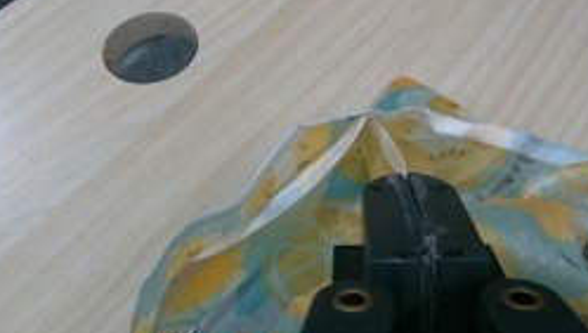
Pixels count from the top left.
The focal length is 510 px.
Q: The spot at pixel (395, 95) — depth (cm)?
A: It's 25.4 cm away.
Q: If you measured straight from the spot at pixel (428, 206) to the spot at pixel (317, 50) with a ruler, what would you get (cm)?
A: Just about 19.7 cm.
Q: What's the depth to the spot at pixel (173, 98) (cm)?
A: Approximately 27.3 cm.
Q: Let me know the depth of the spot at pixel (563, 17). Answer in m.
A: It's about 0.279 m away.
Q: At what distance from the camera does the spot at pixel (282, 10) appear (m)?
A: The depth is 0.297 m.
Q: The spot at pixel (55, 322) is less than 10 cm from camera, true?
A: no
